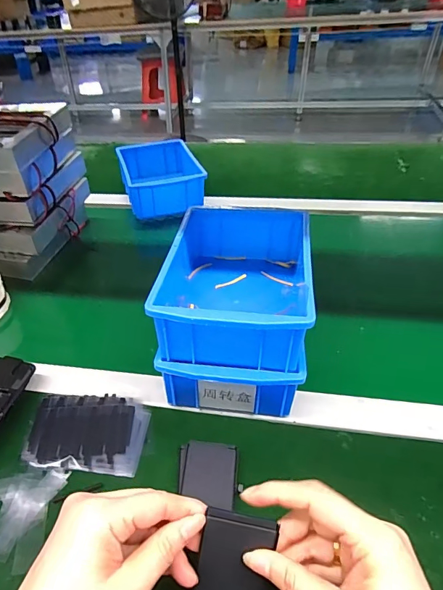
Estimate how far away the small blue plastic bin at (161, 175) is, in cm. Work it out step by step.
Opposite edges: (120, 174), (207, 174)
Real size: about 16.1 cm
Size in the image = 207 - 120 = 87 px
Focal length: about 410 px
Distance = focal length * real size / size in the image = 410 * 16.1 / 87 = 75.9 cm
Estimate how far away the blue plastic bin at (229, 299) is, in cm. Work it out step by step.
Opposite edges: (145, 304), (315, 305)
Real size: about 16.9 cm
Size in the image = sqrt((315 - 145)^2 + (305 - 304)^2) = 170 px
Distance = focal length * real size / size in the image = 410 * 16.9 / 170 = 40.8 cm
